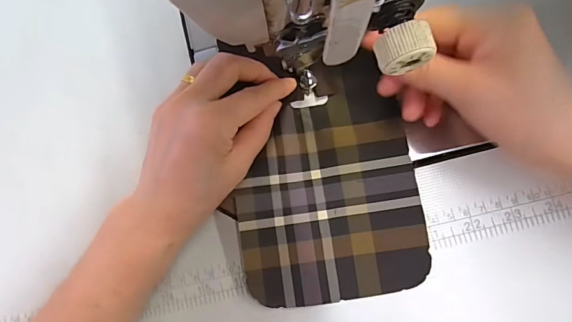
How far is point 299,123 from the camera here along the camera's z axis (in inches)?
10.49

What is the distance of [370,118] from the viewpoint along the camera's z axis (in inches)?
10.39

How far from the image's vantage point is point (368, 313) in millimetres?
245

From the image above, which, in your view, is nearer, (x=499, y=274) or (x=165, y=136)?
(x=165, y=136)

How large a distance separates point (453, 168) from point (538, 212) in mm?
57

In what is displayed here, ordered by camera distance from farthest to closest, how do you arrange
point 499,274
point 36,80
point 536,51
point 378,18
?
point 36,80
point 499,274
point 536,51
point 378,18

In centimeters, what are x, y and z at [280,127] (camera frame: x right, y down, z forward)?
(-0.4, -2.2, 26.2)

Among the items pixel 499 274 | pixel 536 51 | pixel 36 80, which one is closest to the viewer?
pixel 536 51

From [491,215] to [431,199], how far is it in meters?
0.037

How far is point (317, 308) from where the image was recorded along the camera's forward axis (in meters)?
0.246

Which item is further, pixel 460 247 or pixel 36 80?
pixel 36 80

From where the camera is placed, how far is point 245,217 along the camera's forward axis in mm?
247

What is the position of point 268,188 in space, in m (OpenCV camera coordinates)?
(-0.012, 0.018, 0.253)

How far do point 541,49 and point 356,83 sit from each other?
0.104 metres

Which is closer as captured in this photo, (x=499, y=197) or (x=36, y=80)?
(x=499, y=197)

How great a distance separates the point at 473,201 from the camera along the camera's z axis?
0.253m

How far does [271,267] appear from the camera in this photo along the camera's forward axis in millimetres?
248

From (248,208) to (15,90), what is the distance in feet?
0.676

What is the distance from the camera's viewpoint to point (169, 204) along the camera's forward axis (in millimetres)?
218

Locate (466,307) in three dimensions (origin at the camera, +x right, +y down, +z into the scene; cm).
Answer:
(11.1, 9.0, 24.2)

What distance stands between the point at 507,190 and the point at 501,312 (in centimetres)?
7.5

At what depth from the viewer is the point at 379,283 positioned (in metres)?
0.247

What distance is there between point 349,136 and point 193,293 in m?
0.147
